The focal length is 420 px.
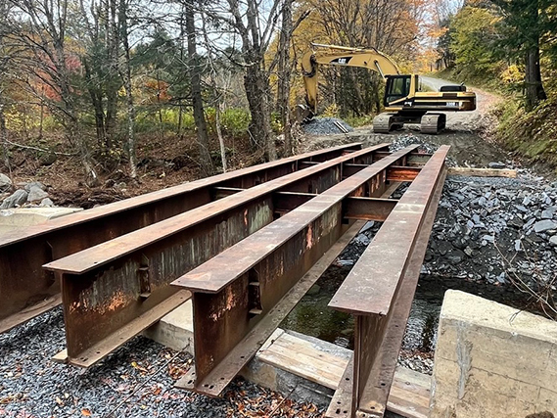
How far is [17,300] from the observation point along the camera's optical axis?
11.0 ft

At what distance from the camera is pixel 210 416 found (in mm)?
2666

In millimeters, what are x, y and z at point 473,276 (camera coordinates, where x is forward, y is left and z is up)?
(8165, -3765, -1311)

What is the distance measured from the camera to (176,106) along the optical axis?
14.7 metres

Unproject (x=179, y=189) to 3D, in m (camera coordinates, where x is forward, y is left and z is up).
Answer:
(4.78, 1.13, 0.22)

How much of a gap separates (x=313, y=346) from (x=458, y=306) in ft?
4.15

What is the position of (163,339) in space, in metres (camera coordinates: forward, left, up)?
(3.43, 0.95, -1.08)

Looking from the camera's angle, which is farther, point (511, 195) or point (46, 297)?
point (511, 195)

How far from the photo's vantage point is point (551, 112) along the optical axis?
11971 mm

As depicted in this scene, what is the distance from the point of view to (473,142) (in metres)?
13.3

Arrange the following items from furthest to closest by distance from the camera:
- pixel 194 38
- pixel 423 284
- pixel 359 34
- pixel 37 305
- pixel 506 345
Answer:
pixel 359 34
pixel 194 38
pixel 423 284
pixel 37 305
pixel 506 345

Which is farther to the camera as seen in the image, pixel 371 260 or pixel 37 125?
pixel 37 125

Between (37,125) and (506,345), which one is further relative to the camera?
(37,125)

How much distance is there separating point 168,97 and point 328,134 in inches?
262

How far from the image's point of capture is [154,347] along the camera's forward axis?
11.2 feet

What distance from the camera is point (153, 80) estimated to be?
19.0 m

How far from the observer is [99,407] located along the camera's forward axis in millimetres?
2747

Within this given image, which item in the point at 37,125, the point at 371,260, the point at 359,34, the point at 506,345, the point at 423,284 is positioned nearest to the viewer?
the point at 506,345

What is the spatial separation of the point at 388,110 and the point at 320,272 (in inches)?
510

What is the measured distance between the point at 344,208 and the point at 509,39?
416 inches

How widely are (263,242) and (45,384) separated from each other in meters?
1.88

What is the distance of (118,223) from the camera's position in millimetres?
4037

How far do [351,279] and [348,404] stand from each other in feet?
2.28
